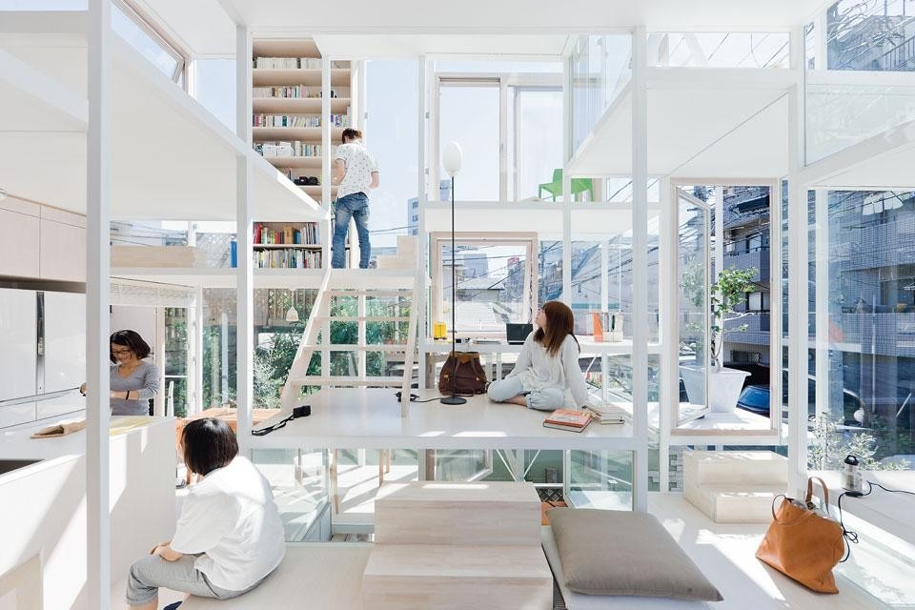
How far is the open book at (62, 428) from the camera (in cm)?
261.7
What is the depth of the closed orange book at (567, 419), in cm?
261.7
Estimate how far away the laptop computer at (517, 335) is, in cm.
435.2
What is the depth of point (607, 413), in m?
2.75
